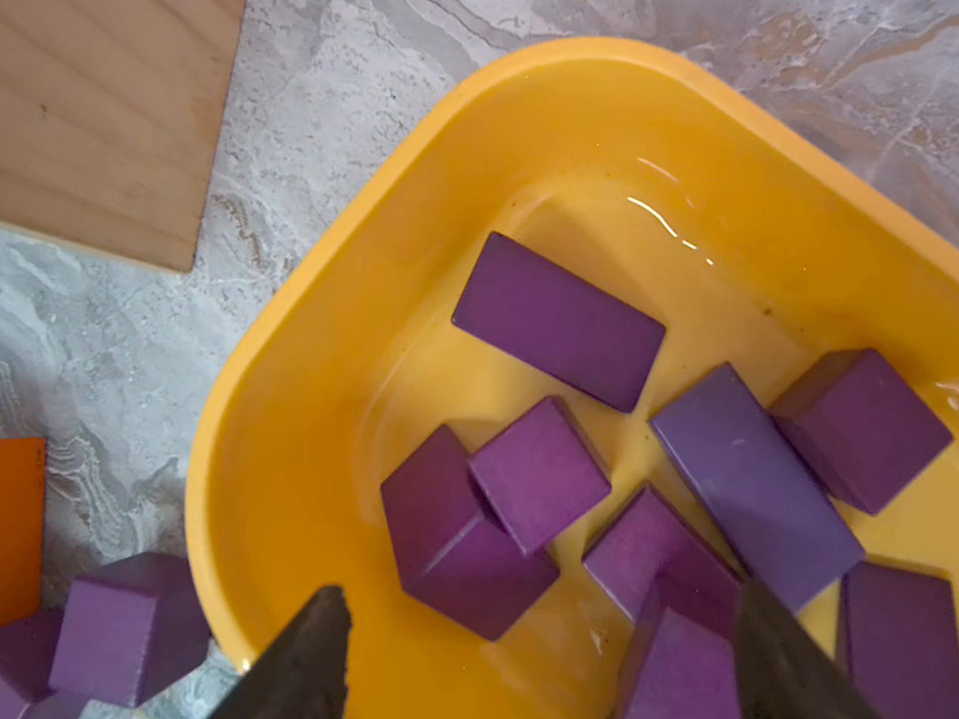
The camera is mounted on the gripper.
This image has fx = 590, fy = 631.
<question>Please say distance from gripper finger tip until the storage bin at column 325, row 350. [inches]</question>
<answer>About 3.8 inches.</answer>
